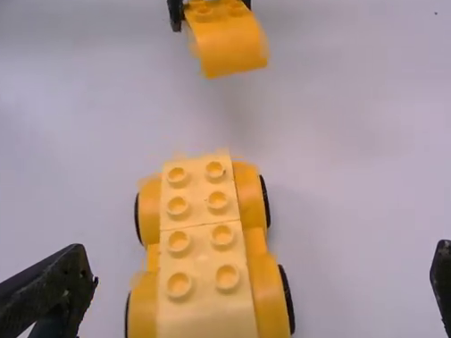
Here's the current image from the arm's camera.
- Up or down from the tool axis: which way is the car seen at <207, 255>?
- Down.
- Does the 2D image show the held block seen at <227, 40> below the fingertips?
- No.
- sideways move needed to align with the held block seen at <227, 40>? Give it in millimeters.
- Left: 16 mm.
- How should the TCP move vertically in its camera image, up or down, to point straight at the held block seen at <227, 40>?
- Up.
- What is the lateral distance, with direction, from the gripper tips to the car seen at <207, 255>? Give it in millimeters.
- Left: 20 mm.
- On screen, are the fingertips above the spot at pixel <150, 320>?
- Yes.
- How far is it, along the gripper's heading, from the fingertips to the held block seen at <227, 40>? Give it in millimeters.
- Approx. 98 mm.
